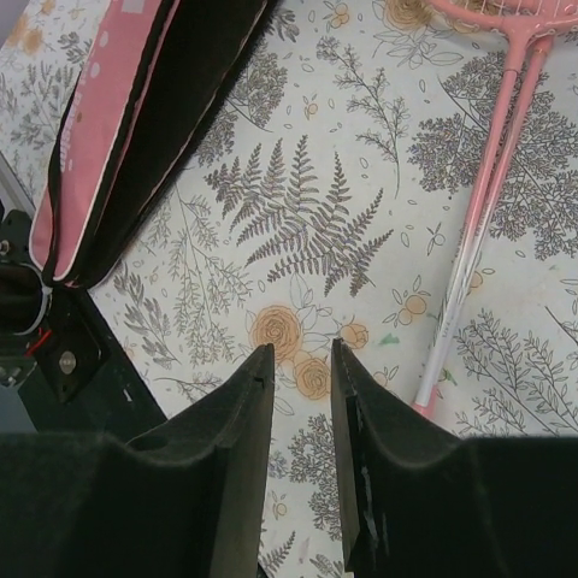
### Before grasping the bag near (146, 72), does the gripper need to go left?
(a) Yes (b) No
(a)

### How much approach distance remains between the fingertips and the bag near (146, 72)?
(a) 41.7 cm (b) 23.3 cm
(b)

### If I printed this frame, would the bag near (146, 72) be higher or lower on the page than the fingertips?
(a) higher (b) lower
(a)

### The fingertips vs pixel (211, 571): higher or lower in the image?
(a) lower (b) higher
(b)

